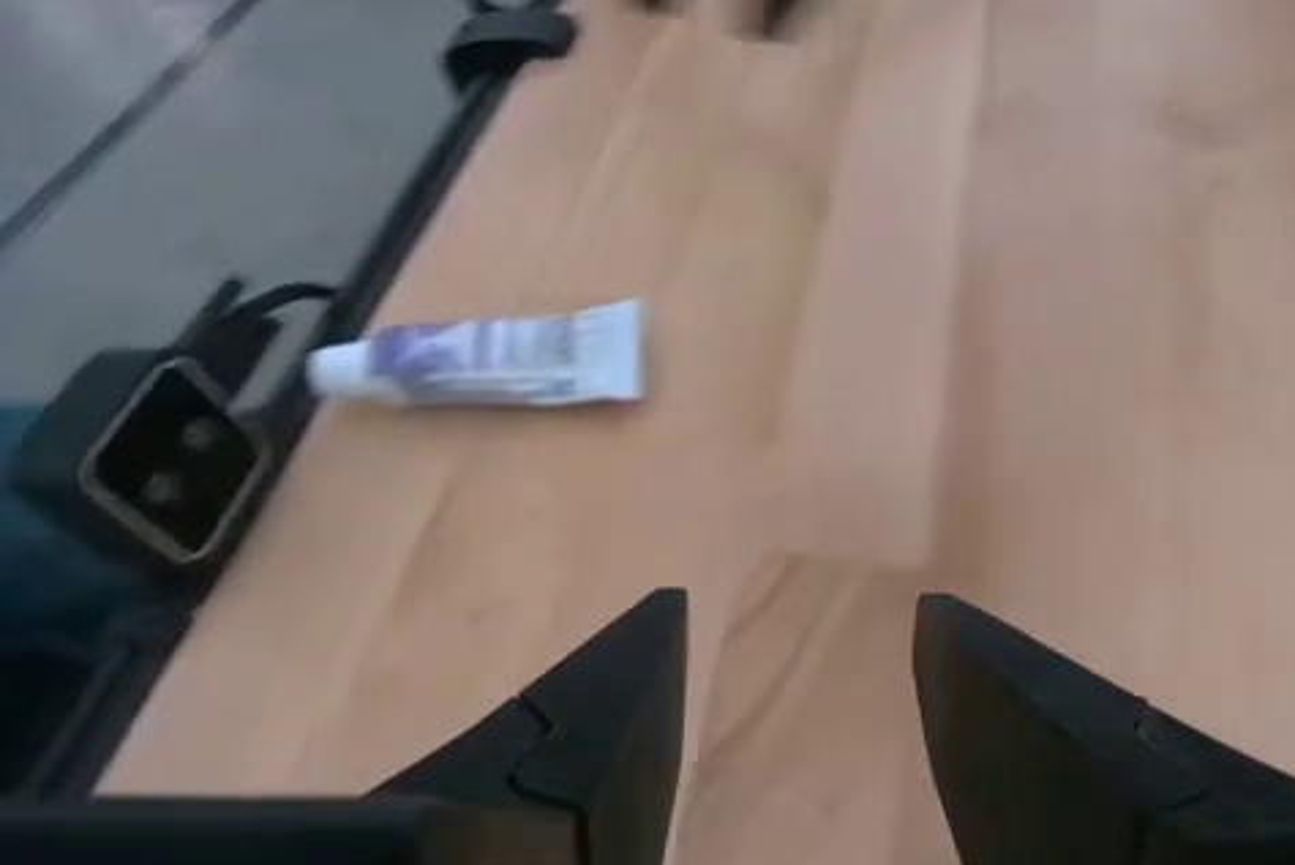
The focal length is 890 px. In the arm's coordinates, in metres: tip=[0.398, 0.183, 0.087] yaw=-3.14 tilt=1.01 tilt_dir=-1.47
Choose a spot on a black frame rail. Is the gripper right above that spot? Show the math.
Black frame rail: pixel (388, 249)
Where the gripper would land: (860, 840)
Offset right in the image ≈ -0.158 m
Offset up in the image ≈ 0.212 m
Image right, in the arm's axes = (cos(yaw), sin(yaw)) = (cos(-3.14), sin(-3.14)) = (-1.000, -0.002)
Image up, in the arm's axes = (-sin(yaw), cos(yaw)) = (0.002, -1.000)
Move = offset right × image right + offset up × image up = -0.158 × (-1.000, -0.002) + 0.212 × (0.002, -1.000) = (0.158, -0.212) m
Target = tip + move = (0.398, 0.183) + (0.158, -0.212) = (0.556, -0.029) m
Length of the move = √(0.158² + (-0.212)²) = 0.264 m
Lined up (within 0.02 m)? 0.264 ≥ 0.02, so no
